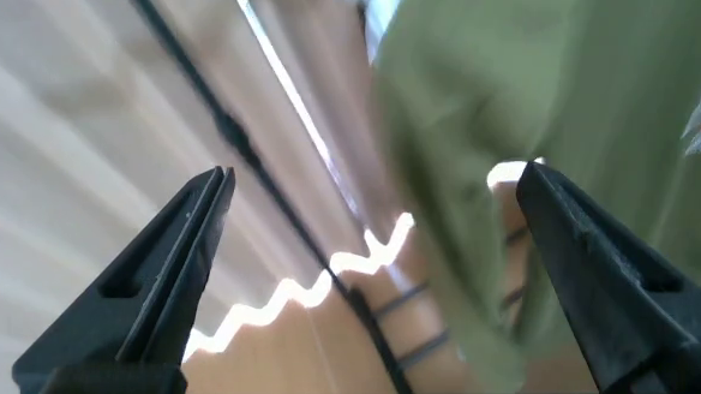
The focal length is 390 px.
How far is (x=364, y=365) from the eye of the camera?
1.121 meters

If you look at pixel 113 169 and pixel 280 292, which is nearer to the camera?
pixel 113 169

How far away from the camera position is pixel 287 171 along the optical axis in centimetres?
97.0

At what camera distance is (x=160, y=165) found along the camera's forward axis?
2.733ft

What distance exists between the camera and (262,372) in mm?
1183

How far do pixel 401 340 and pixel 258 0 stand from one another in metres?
0.930

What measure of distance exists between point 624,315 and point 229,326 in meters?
1.334

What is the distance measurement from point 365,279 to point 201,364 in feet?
1.973

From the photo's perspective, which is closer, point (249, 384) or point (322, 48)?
point (322, 48)

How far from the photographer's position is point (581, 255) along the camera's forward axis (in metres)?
0.146

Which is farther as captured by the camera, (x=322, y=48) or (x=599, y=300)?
(x=322, y=48)

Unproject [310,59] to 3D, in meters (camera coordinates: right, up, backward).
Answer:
(-0.082, 0.281, -0.794)

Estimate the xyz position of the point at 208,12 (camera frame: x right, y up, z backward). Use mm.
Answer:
(-252, 327, -684)

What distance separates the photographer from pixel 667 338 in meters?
0.107

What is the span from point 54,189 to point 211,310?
0.595m

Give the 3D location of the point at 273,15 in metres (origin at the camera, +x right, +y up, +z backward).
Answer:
(-0.142, 0.335, -0.712)

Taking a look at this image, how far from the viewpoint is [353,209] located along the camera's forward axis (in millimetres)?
1124

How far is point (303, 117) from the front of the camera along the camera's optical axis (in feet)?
2.862

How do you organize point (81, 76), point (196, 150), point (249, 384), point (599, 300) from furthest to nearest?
1. point (249, 384)
2. point (196, 150)
3. point (81, 76)
4. point (599, 300)

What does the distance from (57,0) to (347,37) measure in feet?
1.620

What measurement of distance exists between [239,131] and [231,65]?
282 mm

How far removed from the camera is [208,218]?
174mm

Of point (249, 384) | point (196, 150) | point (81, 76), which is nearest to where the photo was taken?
point (81, 76)
